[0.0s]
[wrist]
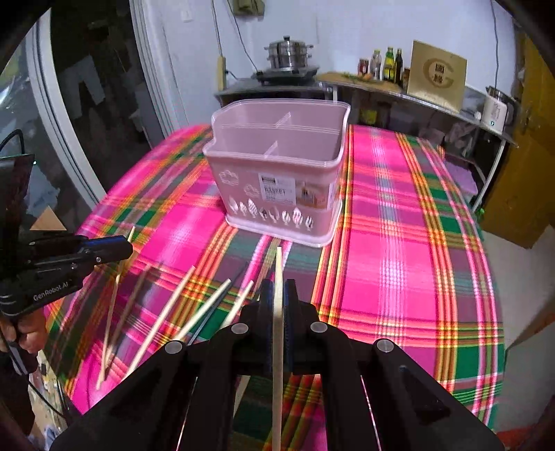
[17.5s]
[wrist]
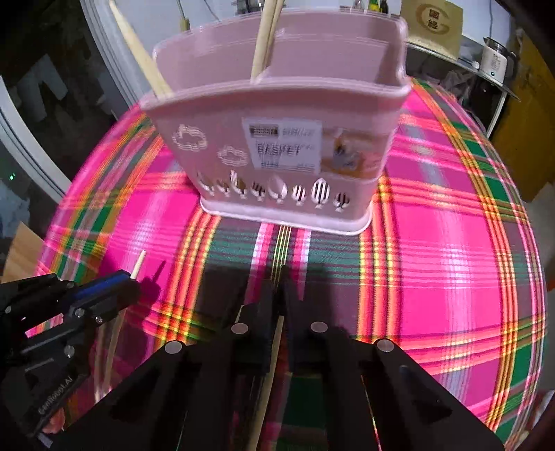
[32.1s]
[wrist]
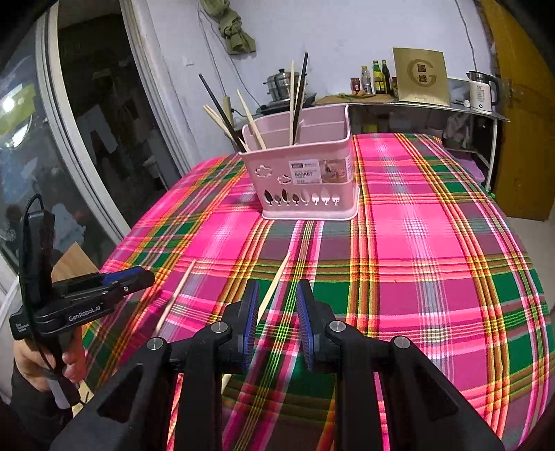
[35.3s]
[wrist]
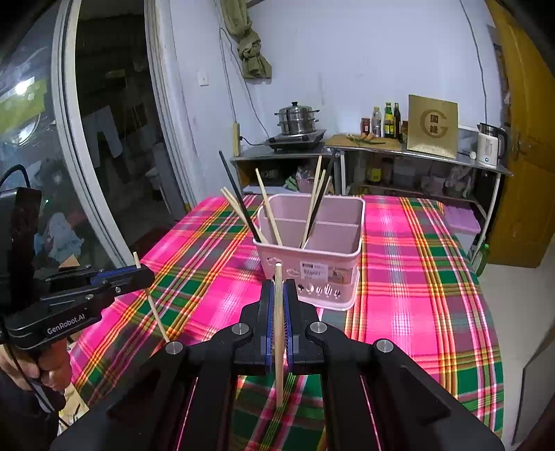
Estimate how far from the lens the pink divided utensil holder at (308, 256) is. 0.27 m
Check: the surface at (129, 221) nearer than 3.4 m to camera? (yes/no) yes
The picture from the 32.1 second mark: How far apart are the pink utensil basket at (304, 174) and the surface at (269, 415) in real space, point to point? 0.26 m
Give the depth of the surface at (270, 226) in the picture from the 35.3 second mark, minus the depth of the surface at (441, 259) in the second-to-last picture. 0.14 m
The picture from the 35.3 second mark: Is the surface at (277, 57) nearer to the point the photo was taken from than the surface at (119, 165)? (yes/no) yes
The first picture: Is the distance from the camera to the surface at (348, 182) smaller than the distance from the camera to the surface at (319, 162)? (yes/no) no
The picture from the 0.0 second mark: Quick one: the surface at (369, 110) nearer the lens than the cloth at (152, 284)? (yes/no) no
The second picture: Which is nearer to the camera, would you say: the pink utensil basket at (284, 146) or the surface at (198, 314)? the pink utensil basket at (284, 146)
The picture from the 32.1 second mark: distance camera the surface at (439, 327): 0.13 m
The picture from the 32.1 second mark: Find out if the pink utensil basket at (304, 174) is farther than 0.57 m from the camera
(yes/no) no
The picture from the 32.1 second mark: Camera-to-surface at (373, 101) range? 0.87 m
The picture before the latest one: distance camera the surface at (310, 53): 1.13 m
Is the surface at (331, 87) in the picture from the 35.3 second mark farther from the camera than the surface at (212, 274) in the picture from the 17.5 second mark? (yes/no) yes
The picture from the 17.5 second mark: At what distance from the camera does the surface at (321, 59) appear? 0.09 m
